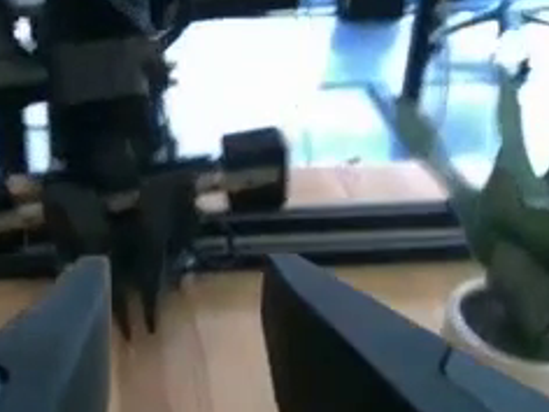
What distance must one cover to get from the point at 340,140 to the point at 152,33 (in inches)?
90.62

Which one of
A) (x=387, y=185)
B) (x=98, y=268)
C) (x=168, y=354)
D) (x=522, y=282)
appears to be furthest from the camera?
(x=387, y=185)

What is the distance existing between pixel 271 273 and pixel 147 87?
27.4 cm

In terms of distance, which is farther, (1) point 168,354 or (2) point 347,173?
(2) point 347,173

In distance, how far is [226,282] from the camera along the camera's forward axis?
2.241ft

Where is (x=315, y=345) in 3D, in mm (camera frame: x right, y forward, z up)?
(4, 87, -15)

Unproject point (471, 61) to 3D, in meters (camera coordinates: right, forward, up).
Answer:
(0.820, 3.402, 0.625)

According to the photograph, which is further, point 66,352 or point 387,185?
point 387,185

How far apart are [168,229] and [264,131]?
0.243 feet

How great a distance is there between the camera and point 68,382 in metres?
0.068

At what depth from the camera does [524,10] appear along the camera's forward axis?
3.829 meters

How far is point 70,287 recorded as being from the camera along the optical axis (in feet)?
0.289

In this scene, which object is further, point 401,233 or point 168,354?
point 401,233

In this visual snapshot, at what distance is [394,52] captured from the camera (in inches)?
135.12

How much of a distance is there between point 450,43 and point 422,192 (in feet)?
9.448

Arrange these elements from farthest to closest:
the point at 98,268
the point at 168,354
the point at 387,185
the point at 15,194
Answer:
the point at 387,185
the point at 168,354
the point at 15,194
the point at 98,268

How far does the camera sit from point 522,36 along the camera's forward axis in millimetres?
3684

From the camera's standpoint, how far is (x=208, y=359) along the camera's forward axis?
1.966ft

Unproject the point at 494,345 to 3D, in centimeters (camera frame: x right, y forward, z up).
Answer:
(14.1, 54.4, -9.1)

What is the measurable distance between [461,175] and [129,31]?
23.5 cm

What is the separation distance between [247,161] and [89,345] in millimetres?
321

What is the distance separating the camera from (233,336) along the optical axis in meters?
0.626

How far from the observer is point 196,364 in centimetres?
59.5
